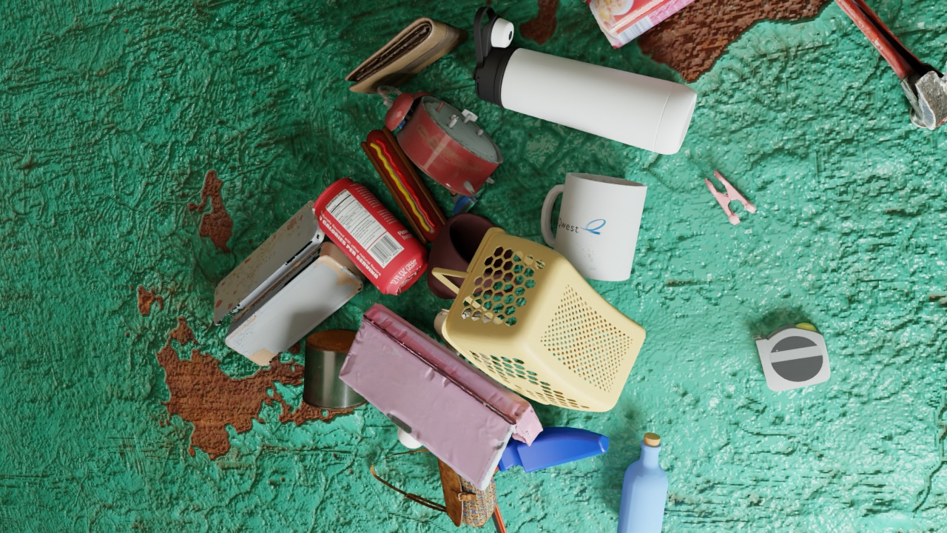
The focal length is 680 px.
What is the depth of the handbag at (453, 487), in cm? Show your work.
Opposite edges: (370, 465), (506, 532)
Real span parallel to the image plane ~ 19.1 cm
Apparent span = sqrt((506 - 370)**2 + (532 - 465)**2) = 152 px
Distance from the camera = focal length * real span / apparent span = 680 * 19.1 / 152 = 85.4 cm
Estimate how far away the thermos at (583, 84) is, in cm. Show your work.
Opposite edges: (475, 47), (687, 132)
Real span parallel to the image plane ~ 23.2 cm
Apparent span = sqrt((687 - 475)**2 + (132 - 47)**2) = 228 px
Distance from the camera = focal length * real span / apparent span = 680 * 23.2 / 228 = 69.2 cm
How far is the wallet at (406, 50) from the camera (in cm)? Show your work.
Opposite edges: (350, 90), (449, 24)
Real span parallel to the image plane ~ 13.0 cm
Apparent span = sqrt((449 - 350)**2 + (90 - 24)**2) = 119 px
Distance from the camera = focal length * real span / apparent span = 680 * 13.0 / 119 = 74.3 cm
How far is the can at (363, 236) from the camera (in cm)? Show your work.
Opposite edges: (325, 189), (414, 282)
Real span parallel to the image plane ~ 15.5 cm
Apparent span = sqrt((414 - 325)**2 + (282 - 189)**2) = 129 px
Distance from the camera = focal length * real span / apparent span = 680 * 15.5 / 129 = 81.7 cm
